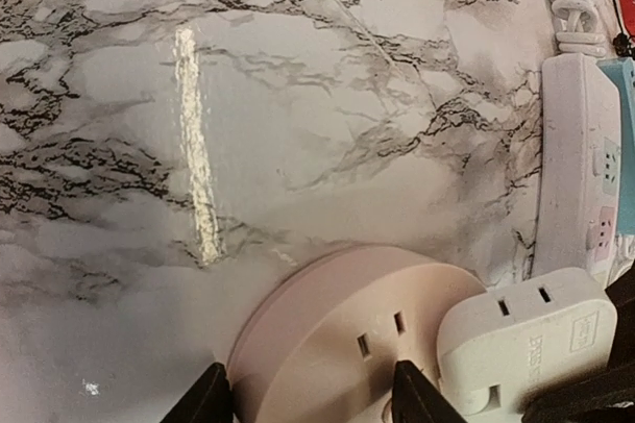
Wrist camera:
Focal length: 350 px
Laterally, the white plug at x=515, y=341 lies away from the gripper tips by 5 cm to the right.
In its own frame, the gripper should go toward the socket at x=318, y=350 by 0 cm to the right and 2 cm up.
